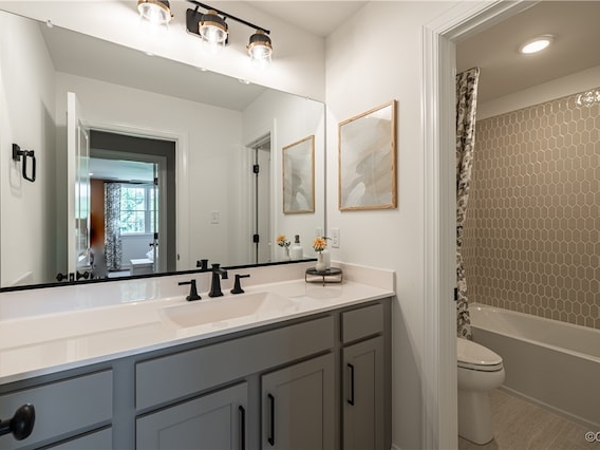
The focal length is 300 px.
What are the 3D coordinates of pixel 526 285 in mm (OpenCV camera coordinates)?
(2074, 556, 2630)

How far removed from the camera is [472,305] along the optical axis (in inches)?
117

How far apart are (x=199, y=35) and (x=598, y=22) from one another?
7.51ft

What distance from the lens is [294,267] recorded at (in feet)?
6.27

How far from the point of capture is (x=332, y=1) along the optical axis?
171 cm

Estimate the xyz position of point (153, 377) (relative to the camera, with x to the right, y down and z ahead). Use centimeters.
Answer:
(-45, 48, 95)

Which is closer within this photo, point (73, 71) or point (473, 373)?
point (73, 71)

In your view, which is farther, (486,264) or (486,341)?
(486,264)

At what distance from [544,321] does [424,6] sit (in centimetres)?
263

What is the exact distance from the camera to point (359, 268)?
5.72ft

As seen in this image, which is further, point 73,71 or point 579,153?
point 579,153

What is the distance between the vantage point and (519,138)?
2668 mm

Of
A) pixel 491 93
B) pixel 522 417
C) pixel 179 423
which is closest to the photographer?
pixel 179 423

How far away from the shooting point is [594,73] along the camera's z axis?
218 centimetres

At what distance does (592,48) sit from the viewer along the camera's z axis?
1927mm

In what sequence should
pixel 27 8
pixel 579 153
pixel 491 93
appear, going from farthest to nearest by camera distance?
1. pixel 491 93
2. pixel 579 153
3. pixel 27 8

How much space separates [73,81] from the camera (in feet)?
4.45

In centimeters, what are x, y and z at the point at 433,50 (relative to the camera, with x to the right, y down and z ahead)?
(62, -81, 135)

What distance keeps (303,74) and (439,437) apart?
215 cm

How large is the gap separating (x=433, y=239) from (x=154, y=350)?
118cm

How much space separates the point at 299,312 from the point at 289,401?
36 centimetres

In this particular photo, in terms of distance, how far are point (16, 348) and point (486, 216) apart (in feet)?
11.3

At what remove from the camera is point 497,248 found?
2849 millimetres
